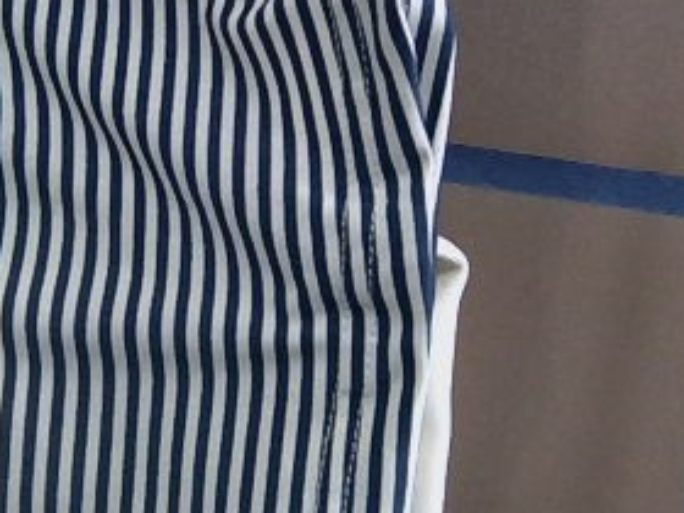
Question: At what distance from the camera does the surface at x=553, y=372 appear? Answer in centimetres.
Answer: 28.6

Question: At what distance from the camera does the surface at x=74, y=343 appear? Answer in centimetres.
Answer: 27.8

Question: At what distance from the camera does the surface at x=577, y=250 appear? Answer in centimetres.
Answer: 28.5

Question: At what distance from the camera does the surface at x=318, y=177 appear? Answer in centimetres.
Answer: 26.7

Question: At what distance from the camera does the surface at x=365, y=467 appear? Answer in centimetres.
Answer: 27.4

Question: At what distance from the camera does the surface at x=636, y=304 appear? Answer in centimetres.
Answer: 28.6

